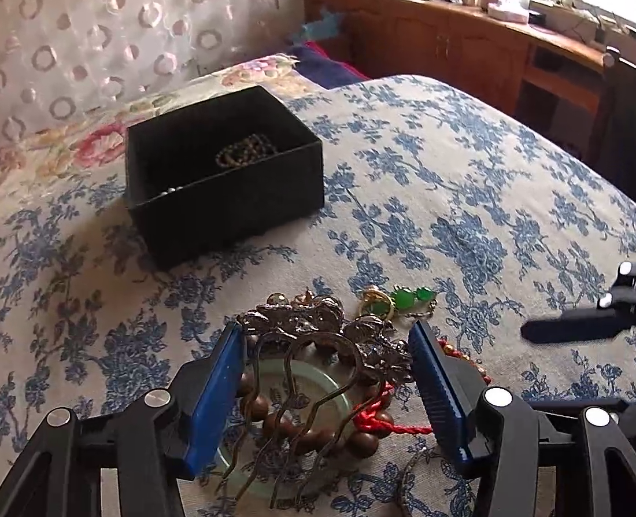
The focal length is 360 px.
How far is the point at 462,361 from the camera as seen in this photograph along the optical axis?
93mm

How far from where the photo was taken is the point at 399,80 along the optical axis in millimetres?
432

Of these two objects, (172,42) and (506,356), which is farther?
(172,42)

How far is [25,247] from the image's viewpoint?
252 millimetres

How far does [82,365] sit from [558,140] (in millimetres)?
1842

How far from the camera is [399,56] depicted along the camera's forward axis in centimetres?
150.3

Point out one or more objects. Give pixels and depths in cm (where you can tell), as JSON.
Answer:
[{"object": "red cord", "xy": [369, 421]}, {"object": "black open box", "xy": [225, 176], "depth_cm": 20.1}, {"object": "brown bead bracelet", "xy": [306, 436]}, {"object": "wooden desk", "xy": [474, 31], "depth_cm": 109.1}, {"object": "pale green bangle", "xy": [321, 490]}, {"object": "blue-flowered bedspread", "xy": [474, 193], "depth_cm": 26.8}]

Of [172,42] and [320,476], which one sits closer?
[320,476]

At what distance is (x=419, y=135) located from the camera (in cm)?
33.1

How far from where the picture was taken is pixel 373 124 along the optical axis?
348mm

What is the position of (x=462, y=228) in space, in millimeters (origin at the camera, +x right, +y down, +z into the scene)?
(103, -21, 240)

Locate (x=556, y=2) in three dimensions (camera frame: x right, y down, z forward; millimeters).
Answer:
(1077, -1142, 1013)

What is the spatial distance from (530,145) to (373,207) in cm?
21.3

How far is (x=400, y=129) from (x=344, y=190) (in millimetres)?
120

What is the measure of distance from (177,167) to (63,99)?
1908 millimetres

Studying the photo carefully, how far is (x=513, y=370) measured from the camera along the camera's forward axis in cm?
16.8

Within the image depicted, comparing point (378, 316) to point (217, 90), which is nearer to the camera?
point (378, 316)

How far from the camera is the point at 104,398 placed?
16.7cm
